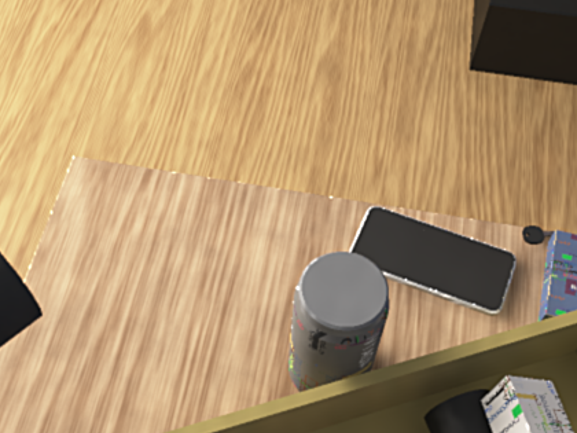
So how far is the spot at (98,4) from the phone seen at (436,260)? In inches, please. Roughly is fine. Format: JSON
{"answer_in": 60}
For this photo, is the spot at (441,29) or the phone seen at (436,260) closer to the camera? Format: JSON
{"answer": "phone seen at (436,260)"}
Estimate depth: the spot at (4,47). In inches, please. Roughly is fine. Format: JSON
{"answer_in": 77}
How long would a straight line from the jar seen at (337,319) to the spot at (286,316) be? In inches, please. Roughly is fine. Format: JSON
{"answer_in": 7}
